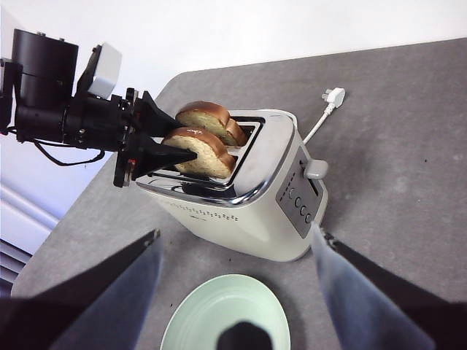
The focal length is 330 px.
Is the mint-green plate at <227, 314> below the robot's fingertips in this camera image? Yes.
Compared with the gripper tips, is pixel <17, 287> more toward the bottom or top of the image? Pixel <17, 287> is closer to the bottom edge than the gripper tips.
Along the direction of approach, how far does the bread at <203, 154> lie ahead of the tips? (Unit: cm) 28.8 cm more.
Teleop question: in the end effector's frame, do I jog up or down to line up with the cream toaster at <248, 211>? It's down.
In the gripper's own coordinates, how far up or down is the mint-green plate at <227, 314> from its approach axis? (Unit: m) Shift 0.301 m down.
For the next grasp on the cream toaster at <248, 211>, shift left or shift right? Right, as far as I can tell.
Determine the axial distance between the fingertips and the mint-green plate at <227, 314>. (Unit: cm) About 26.7 cm along the axis.
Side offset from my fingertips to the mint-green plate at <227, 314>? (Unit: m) Roughly 0.017 m left.
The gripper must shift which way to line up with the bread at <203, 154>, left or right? It's left for the bread at <203, 154>.
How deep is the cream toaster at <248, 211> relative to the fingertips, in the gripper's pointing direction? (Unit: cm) Looks like 22.7 cm.
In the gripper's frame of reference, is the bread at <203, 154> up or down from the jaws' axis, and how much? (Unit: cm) You'd move 5.8 cm down.
